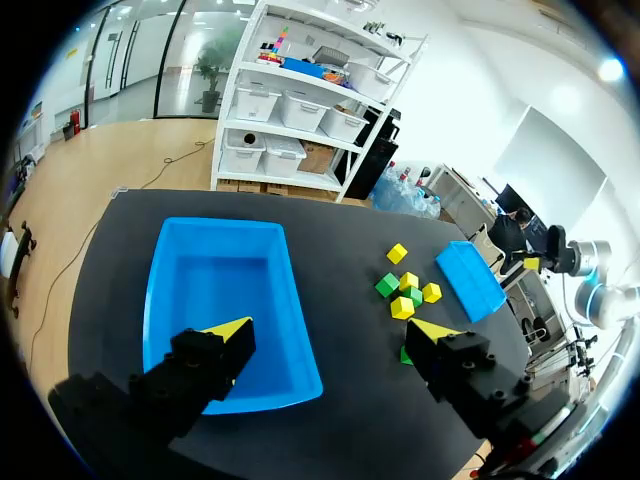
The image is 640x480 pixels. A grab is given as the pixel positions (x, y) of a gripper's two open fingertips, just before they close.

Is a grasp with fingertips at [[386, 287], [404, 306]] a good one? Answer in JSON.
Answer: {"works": false, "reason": "finger_hits_object"}

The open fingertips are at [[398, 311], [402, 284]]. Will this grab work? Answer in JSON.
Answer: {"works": false, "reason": "misses"}

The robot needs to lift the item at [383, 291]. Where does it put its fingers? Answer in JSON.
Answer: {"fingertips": [[376, 277], [394, 296]]}

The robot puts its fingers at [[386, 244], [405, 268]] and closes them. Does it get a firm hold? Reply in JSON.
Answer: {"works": true}

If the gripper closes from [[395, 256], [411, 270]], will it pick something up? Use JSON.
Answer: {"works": false, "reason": "finger_hits_object"}

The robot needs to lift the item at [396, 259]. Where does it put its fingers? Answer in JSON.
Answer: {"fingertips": [[387, 248], [402, 263]]}

